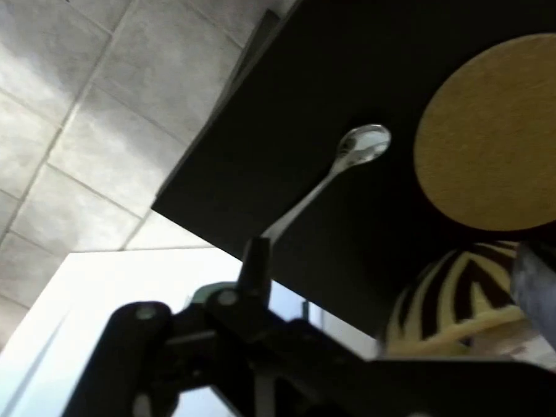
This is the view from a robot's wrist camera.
Input: Find the depth of point [198, 108].
Output: 1177 mm.
Input: How far does the camera sit from the spoon seen at [340, 164]?
Output: 392 mm.
Input: What's the distance from my viewpoint to point [451, 145]?
Output: 376 mm.
Input: Need the closer of point [228, 306] and point [172, 61] to the camera.
Output: Point [228, 306].
